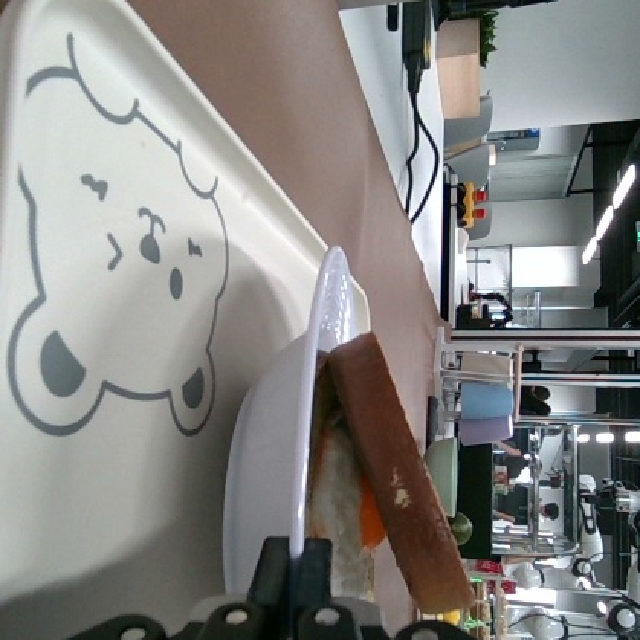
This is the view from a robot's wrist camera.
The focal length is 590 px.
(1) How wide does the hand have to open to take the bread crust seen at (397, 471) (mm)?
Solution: The bread crust seen at (397, 471): about 19 millimetres.
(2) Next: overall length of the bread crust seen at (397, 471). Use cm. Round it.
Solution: Around 9 centimetres, longest side.
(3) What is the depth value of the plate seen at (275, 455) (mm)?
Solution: That's 164 millimetres.
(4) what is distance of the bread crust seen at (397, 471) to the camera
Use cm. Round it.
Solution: Its depth is about 17 centimetres.
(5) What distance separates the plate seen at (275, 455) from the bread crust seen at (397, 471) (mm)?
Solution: Just about 37 millimetres.
